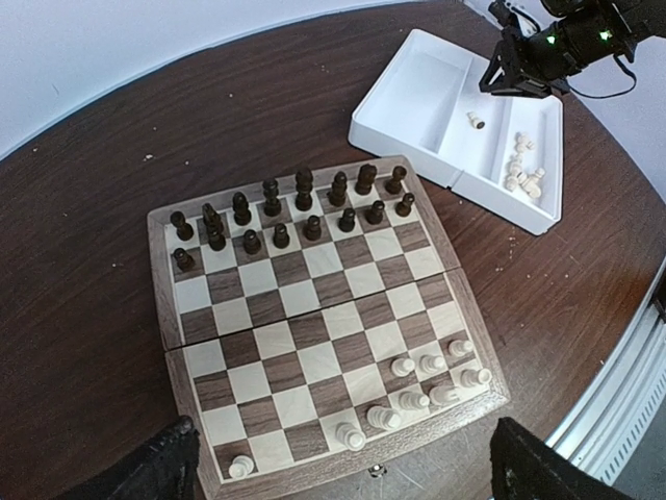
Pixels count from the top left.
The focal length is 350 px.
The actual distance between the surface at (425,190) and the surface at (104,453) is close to 44.5 cm.
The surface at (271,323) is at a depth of 29.2 cm.
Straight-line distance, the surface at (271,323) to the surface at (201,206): 13.7 cm.
